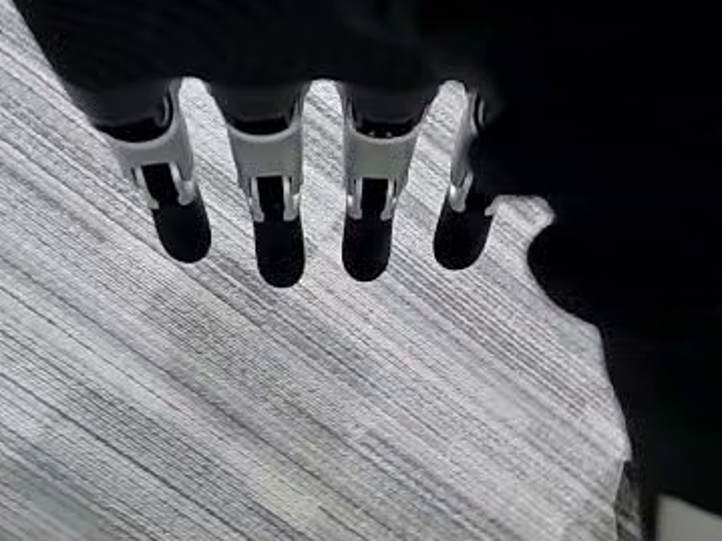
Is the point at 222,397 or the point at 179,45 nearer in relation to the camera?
the point at 179,45

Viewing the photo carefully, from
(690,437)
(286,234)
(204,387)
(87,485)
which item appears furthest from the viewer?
(204,387)

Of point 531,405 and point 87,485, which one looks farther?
point 531,405

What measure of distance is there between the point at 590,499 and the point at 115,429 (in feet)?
1.523

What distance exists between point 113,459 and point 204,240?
16.16 inches

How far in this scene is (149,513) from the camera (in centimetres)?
50.2

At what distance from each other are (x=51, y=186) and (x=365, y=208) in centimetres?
47.9

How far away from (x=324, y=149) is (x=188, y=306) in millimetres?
213

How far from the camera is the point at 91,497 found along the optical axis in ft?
1.613

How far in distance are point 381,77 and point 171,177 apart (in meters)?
0.072

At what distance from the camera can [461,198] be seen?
0.567 ft

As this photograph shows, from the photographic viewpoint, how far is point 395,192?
0.178m

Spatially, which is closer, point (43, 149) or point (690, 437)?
point (690, 437)

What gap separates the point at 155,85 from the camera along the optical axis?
3.79 inches

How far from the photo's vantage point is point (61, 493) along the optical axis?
48.6 cm

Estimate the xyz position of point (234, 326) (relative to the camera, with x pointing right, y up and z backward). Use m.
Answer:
(-0.118, -0.052, -0.573)

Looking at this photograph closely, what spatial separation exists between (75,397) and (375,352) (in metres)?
0.276

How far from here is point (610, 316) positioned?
0.209 feet

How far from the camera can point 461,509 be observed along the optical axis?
58.5 cm

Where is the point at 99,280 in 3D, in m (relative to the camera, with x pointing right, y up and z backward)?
(-0.234, -0.009, -0.550)

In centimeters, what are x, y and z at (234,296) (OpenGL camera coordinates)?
(-11.9, -2.5, -58.2)

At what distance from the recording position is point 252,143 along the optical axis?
151 mm

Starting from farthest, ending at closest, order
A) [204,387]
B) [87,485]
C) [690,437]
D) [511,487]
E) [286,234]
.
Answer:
[511,487] → [204,387] → [87,485] → [286,234] → [690,437]
